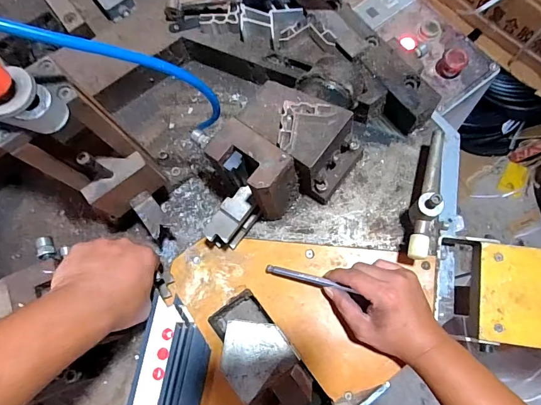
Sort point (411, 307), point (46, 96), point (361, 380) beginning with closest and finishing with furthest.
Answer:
point (46, 96) → point (411, 307) → point (361, 380)

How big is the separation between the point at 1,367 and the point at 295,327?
0.938 feet

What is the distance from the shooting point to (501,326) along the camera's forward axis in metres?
0.406

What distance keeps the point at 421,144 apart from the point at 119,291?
41.0cm

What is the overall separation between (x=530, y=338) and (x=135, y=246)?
0.458 m

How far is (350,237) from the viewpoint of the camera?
18.46 inches

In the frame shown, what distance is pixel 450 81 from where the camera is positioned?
1.881 ft

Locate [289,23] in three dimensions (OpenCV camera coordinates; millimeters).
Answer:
(28, -235, 508)

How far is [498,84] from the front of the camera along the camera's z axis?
4.209 ft

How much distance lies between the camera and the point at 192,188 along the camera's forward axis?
520 millimetres

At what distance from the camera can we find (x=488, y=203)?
142.5 cm

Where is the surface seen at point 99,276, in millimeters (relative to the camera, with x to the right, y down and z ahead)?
(-155, 70, 348)

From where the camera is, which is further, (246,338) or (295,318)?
(295,318)

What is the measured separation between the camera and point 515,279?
422mm

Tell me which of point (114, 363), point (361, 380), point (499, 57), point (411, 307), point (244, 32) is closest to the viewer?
point (411, 307)

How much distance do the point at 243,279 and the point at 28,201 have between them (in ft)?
1.079

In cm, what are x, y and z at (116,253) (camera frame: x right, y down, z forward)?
(-15.2, 5.3, 38.1)

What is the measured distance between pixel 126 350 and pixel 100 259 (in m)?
0.165

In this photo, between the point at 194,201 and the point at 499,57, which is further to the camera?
the point at 499,57

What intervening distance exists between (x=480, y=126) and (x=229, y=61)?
1.221 metres

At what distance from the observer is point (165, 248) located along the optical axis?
495mm

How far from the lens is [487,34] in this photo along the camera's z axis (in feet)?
4.118

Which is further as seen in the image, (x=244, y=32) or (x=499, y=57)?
(x=499, y=57)
